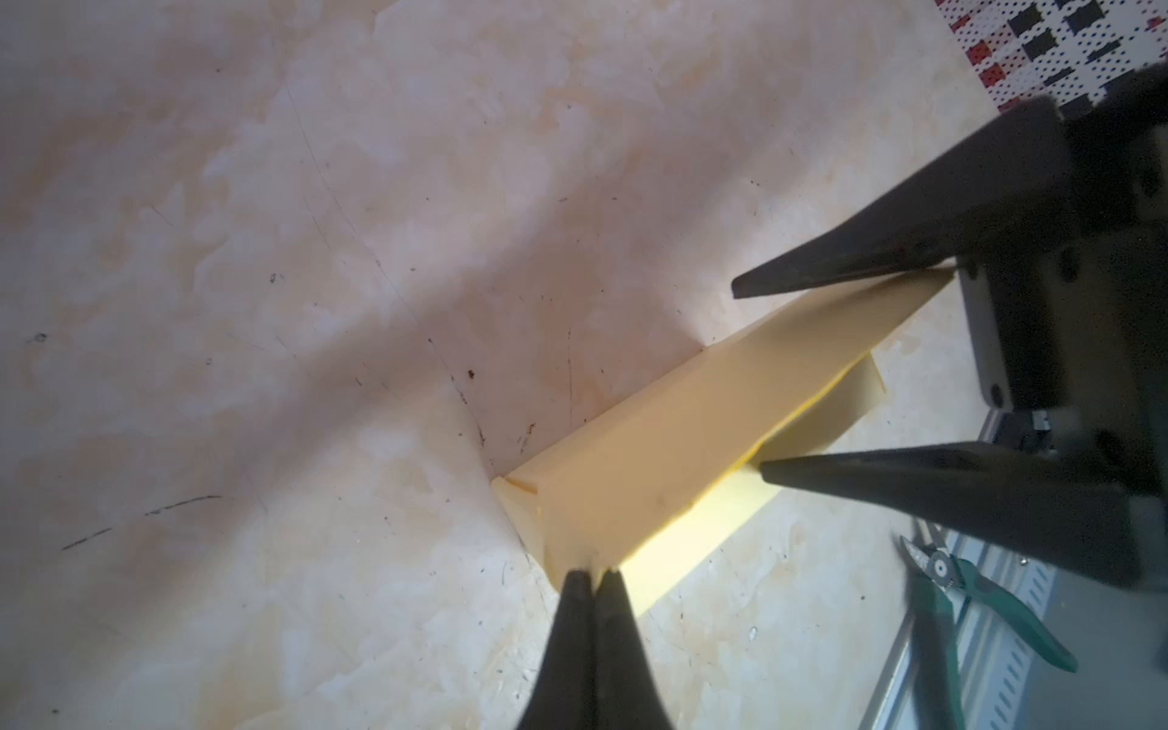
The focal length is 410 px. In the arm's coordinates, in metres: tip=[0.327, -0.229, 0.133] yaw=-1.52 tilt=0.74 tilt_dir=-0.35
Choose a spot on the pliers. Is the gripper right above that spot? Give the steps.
Pliers: pixel (946, 571)
Spot straight below the gripper: (505, 517)
Gap right in the picture ~ 0.319 m
Gap up in the picture ~ -0.050 m
Picture right, in the arm's axes = (cos(yaw), sin(yaw)) = (cos(-1.52), sin(-1.52)) = (0.051, -0.999)
Picture up, in the arm's axes = (-sin(yaw), cos(yaw)) = (0.999, 0.051)
Move = gap right * picture right + gap up * picture up = 0.319 * (0.051, -0.999) + (-0.050) * (0.999, 0.051) = (-0.034, -0.321) m
Target = tip + move = (0.327, -0.229) + (-0.034, -0.321) = (0.293, -0.550) m
Distance to move = sqrt((-0.034)**2 + (-0.321)**2) = 0.323 m
Lined up (within 0.02 m)? 0.323 >= 0.02, so no
